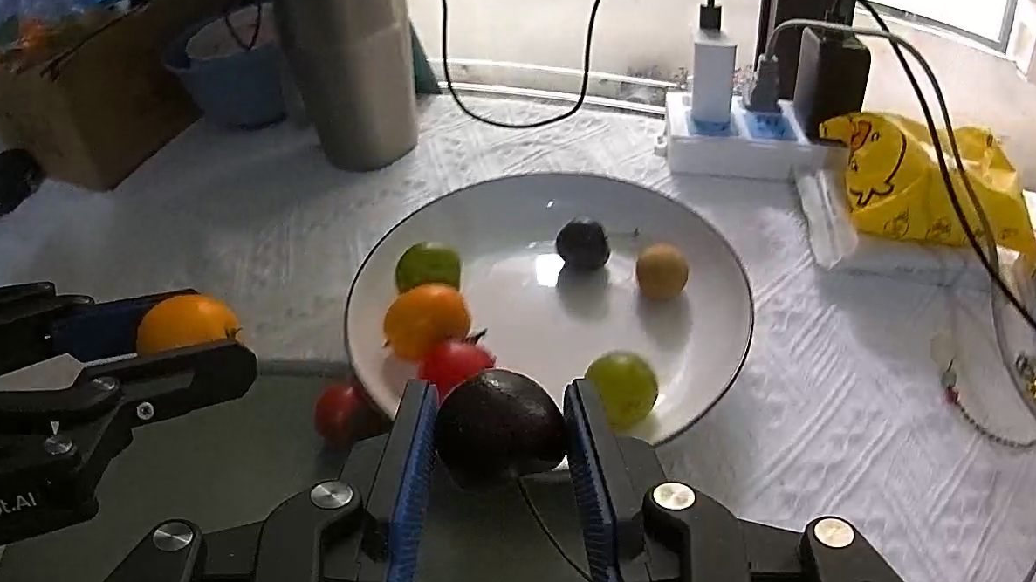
Q: If a report wrongly lists one of the steel tumbler or the brown fruit at (660, 271) as the larger, which one does it list?
A: the brown fruit
Q: Looking from the camera, should the label 'the red tomato at (342, 412) is on the right of the dark plum' be rejected?
A: yes
Q: If a cover slid in from the right edge of the image, would the brown fruit at (660, 271) be hidden before or after the red tomato at (342, 412)?
A: before
Q: If I tell someone standing where the camera is to look right of the green fruit at (622, 388) to find the steel tumbler, is that correct advice?
A: no
Q: If the steel tumbler is dragged toward the green fruit at (622, 388), which side of the steel tumbler trails, left or right?
A: left
Q: If this photo were printed and then turned round through a full circle, which side would the cardboard box at (85, 104) be on, left or right?
A: left
